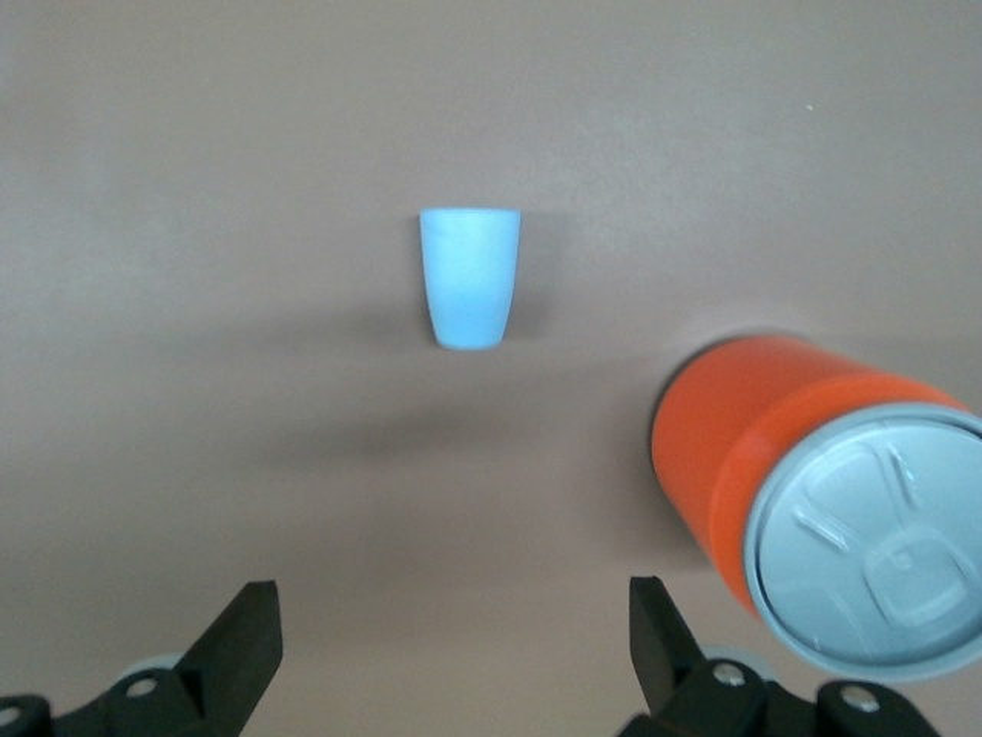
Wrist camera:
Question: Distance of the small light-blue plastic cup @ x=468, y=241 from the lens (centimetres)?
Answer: 43.4 cm.

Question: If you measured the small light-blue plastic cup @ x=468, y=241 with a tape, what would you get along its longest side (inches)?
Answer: 4.3 in.

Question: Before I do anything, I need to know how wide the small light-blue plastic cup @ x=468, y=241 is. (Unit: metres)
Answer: 0.069 m.

